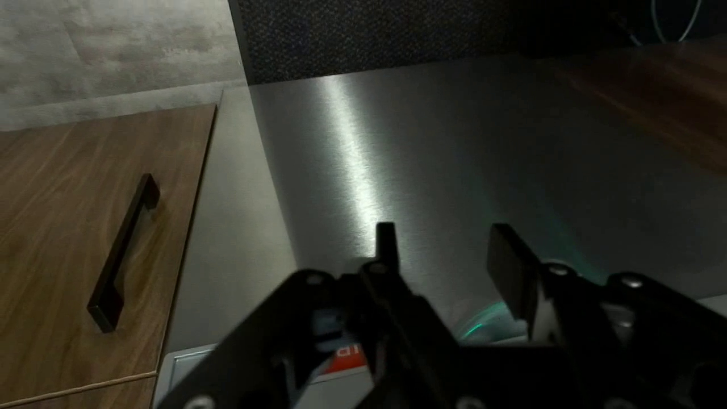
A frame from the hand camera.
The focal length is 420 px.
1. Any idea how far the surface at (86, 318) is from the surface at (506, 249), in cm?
They're about 39.5 cm apart.
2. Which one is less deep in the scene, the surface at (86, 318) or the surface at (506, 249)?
Looks like the surface at (506, 249).
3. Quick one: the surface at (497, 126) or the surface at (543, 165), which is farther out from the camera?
It would be the surface at (497, 126).
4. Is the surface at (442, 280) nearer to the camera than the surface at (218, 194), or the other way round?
The surface at (442, 280) is the nearer one.
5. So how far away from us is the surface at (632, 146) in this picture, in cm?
Maybe 53.2 cm.
